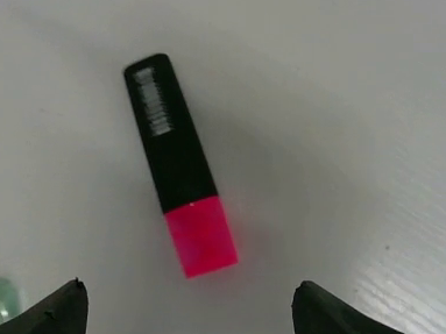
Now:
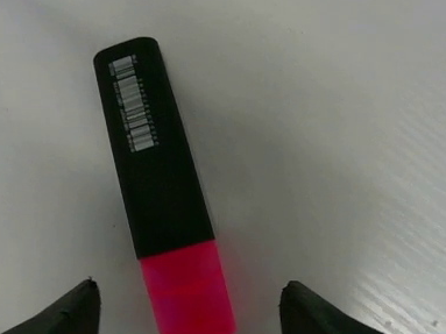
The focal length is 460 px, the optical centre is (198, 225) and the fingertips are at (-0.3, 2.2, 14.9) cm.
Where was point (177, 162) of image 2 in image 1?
[188, 143]
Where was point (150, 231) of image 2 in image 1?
[170, 192]
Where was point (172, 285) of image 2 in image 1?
[189, 230]
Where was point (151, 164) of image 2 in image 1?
[168, 144]
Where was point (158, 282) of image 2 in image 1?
[178, 229]
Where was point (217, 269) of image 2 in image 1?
[221, 217]
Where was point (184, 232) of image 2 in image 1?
[195, 192]
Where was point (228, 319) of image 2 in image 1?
[231, 250]
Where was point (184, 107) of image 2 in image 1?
[194, 111]
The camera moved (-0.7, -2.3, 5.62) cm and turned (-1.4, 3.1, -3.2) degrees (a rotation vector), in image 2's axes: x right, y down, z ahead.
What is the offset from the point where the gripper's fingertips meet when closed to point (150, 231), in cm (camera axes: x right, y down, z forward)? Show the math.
Same point in image 1: (170, 192)
Lens distortion: small
Without the rotation = (170, 192) rotated by (1.4, -3.1, 3.2) degrees = (147, 178)
Shift in y = 178 - 231 = -53 px
Pixels from centre = 178 - 225 = -47 px
Depth = (focal length * move down - pixels from centre * move ahead) / shift = (460 * (-2.3) - (-47) * 5.62) / (-53) = (-1058 - (-264.14)) / (-53) = -793.86 / (-53) = 15.0 cm
Right of the camera = (x - centre x) * depth / focal length = (150 - 198) * 15.0 / 460 = -1.6 cm
Down from the camera = (y - centre y) * depth / focal length = (231 - 225) * 15.0 / 460 = 0.2 cm
Offset = (right, down, depth) - fingertips = (-1.6, 0.2, 15.0) - (-0.3, 2.2, 14.9) = (-1.3, -2.0, 0.1) cm
Between the fingers? no
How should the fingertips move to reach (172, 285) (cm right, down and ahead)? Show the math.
Same point in image 1: (189, 230)
Lens distortion: small
Without the rotation = (189, 230) rotated by (1.4, -3.1, 3.2) degrees = (164, 218)
Shift in y = 218 - 285 = -67 px
Pixels from centre = 218 - 225 = -7 px
Depth = (focal length * move down - pixels from centre * move ahead) / shift = (460 * (-2.3) - (-7) * 5.62) / (-67) = (-1058 - (-39.34)) / (-67) = -1018.66 / (-67) = 15.2 cm
Right of the camera = (x - centre x) * depth / focal length = (172 - 198) * 15.2 / 460 = -0.9 cm
Down from the camera = (y - centre y) * depth / focal length = (285 - 225) * 15.2 / 460 = 2.0 cm
Offset = (right, down, depth) - fingertips = (-0.9, 2.0, 15.2) - (-0.3, 2.2, 14.9) = (-0.6, -0.2, 0.3) cm
Between the fingers? yes
